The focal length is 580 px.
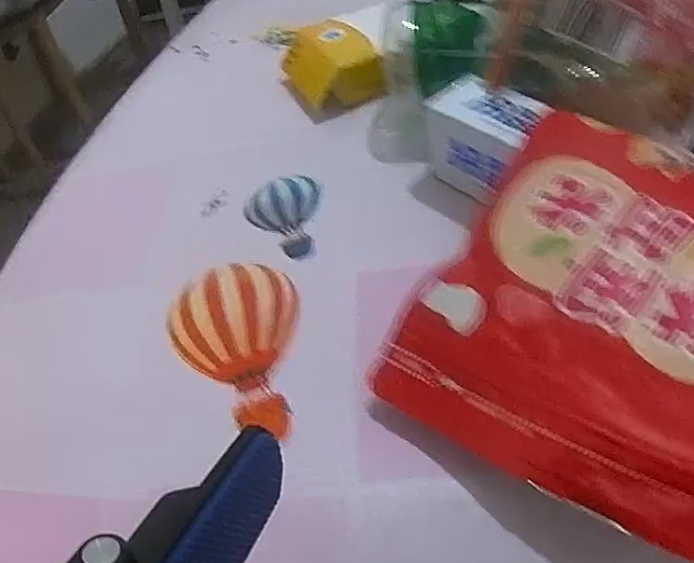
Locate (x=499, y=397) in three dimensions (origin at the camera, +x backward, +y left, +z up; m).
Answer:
(-0.165, -0.045, -0.035)

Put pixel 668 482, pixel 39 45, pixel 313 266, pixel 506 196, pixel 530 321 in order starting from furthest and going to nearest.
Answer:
pixel 39 45 > pixel 313 266 > pixel 506 196 > pixel 530 321 > pixel 668 482

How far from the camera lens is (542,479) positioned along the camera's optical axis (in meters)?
0.15

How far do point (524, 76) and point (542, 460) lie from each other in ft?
0.55

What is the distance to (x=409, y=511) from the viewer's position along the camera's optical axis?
0.18 m

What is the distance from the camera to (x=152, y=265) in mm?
278

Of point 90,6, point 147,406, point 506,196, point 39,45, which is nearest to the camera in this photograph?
point 506,196

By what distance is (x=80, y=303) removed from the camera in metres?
0.27

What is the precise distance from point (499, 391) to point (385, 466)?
52mm

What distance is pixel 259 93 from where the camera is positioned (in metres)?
0.37

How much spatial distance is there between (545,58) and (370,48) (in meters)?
0.12

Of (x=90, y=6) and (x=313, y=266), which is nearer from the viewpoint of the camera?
(x=313, y=266)

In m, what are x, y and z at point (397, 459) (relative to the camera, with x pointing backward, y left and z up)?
(-0.192, -0.016, -0.061)

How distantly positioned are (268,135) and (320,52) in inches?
2.33

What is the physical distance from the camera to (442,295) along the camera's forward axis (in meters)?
0.19

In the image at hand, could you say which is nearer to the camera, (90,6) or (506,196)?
(506,196)

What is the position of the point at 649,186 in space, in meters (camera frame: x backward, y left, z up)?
(-0.178, -0.104, 0.034)

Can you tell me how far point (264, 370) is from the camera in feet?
0.74

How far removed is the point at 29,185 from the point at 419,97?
133.9 cm

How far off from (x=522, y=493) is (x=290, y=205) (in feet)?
0.58

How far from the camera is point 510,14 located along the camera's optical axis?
0.724 feet

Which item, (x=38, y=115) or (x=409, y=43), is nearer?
(x=409, y=43)

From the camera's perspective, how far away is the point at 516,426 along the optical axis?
0.521 ft
